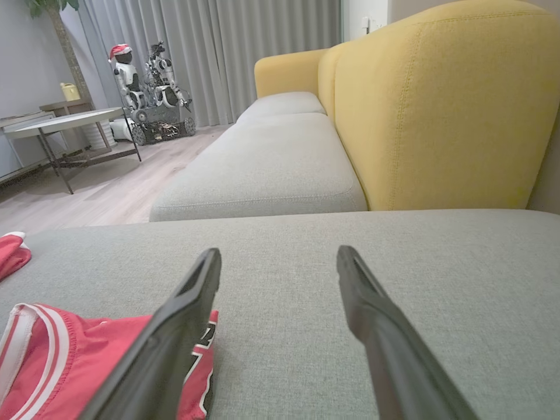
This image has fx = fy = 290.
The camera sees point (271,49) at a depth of 351.6 centimetres.
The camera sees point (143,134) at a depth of 325.5 centimetres.
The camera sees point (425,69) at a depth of 51.0 centimetres.
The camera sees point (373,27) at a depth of 192.8 centimetres.
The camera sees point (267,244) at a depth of 41.3 centimetres.
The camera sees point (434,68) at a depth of 50.3 centimetres.
